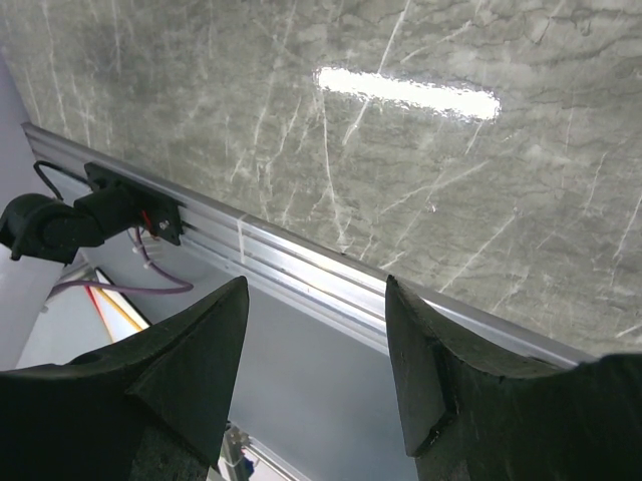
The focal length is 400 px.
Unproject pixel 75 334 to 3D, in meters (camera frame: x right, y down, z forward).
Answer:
(-0.571, 0.215, 0.878)

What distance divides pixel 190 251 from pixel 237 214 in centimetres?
13.5

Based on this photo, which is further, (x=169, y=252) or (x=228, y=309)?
(x=169, y=252)

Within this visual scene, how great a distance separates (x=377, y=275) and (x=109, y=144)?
0.408 metres

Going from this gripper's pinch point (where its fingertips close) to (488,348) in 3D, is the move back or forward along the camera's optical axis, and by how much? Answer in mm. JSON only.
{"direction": "back", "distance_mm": 66}

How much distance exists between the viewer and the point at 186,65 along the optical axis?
1.191 ft

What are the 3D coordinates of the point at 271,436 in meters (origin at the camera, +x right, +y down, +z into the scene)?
(-0.100, 0.343, 0.678)

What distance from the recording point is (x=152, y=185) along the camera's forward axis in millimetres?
498

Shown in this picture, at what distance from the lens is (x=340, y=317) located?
1.333ft

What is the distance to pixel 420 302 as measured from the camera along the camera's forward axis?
0.381 ft

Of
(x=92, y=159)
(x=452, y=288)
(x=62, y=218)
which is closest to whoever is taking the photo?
(x=452, y=288)

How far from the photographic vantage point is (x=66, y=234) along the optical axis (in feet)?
1.462

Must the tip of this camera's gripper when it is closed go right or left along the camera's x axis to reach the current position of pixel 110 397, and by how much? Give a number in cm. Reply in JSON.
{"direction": "left", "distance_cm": 2.7}

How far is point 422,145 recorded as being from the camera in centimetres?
26.8

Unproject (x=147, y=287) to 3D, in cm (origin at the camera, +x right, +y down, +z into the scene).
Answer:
(-31.0, 8.3, 67.1)

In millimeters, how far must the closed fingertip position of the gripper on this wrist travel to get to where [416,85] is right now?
166

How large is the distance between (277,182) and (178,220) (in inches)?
7.78

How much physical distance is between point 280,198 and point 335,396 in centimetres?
26.5

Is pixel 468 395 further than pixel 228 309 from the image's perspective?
No

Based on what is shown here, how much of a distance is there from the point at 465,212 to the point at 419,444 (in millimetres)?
208

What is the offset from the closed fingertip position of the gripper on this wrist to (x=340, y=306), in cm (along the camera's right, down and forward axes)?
(1.7, 5.0, 24.8)

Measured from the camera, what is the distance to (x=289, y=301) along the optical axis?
1.464 ft

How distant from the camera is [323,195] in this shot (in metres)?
0.342

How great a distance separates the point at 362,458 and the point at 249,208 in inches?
14.47

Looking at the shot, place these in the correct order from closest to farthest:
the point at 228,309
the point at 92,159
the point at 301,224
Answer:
the point at 228,309
the point at 301,224
the point at 92,159

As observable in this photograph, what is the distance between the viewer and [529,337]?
11.43 inches

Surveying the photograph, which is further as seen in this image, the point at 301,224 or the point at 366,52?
the point at 301,224
